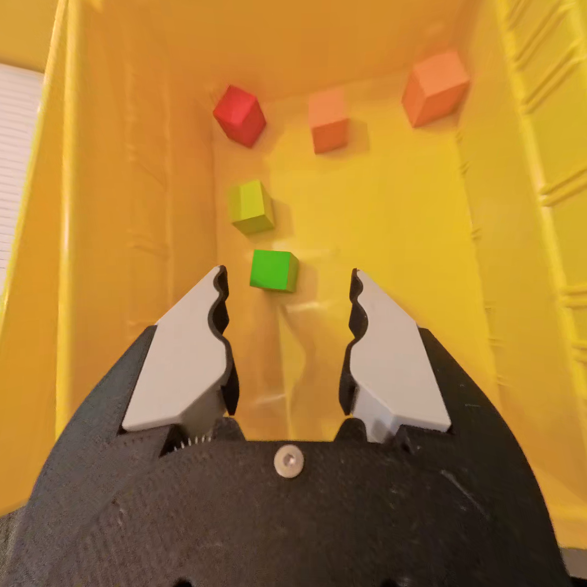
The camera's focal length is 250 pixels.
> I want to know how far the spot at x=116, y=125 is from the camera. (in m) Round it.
Around 0.12 m.
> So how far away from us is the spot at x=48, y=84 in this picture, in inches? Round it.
It's about 4 in away.
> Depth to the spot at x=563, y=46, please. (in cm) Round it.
Somewhere near 10 cm.
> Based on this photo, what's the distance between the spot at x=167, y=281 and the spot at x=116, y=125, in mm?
They're about 82 mm apart.
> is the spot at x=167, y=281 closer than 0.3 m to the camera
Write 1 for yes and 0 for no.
1
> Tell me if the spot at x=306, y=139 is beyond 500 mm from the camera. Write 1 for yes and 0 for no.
0
